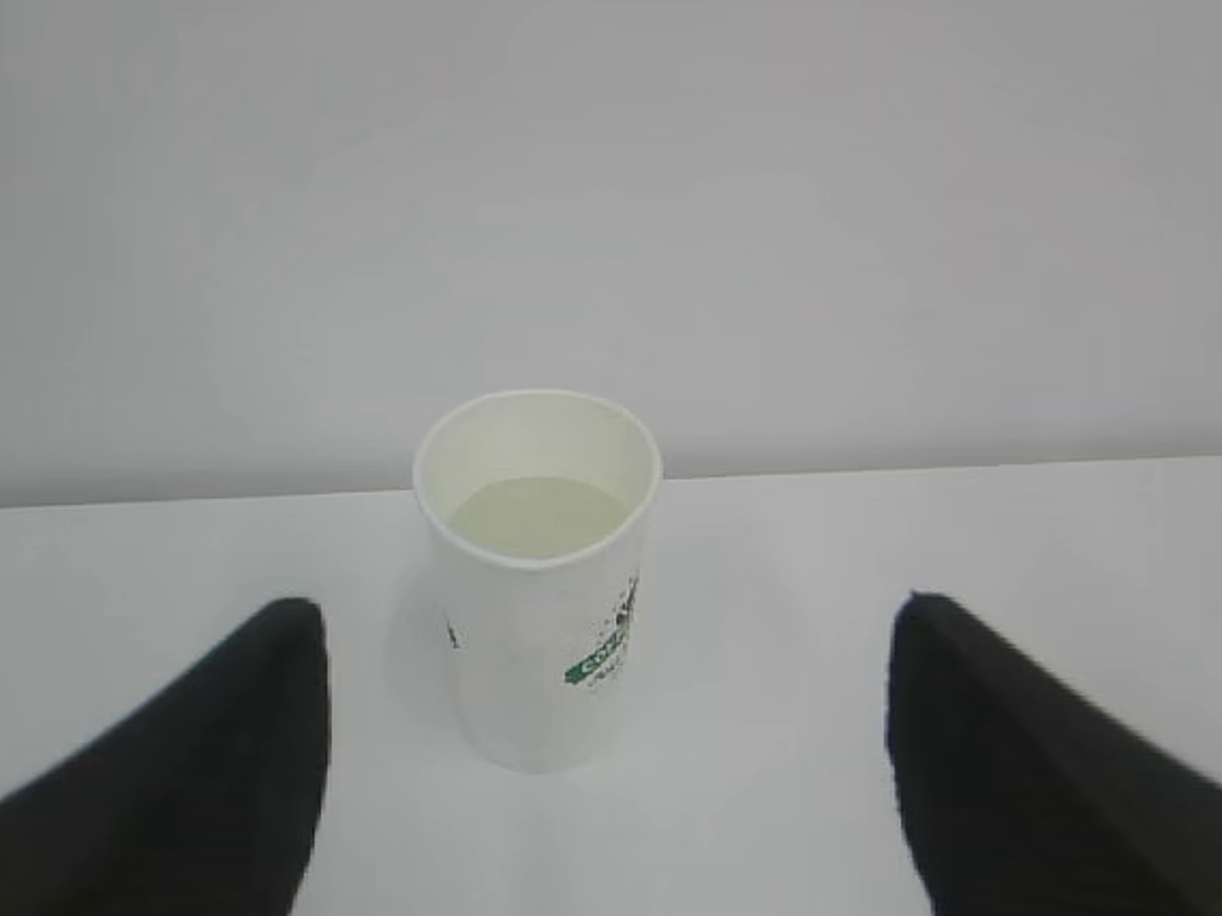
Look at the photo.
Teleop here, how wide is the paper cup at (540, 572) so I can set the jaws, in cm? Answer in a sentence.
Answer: The paper cup at (540, 572) is roughly 6.8 cm across.
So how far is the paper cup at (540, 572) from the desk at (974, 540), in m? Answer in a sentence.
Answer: The distance from the paper cup at (540, 572) to the desk at (974, 540) is 0.267 m.
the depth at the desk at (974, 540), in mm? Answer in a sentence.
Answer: The camera is separated from the desk at (974, 540) by 485 mm.
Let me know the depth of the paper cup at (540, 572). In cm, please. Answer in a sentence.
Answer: The camera is separated from the paper cup at (540, 572) by 29.9 cm.
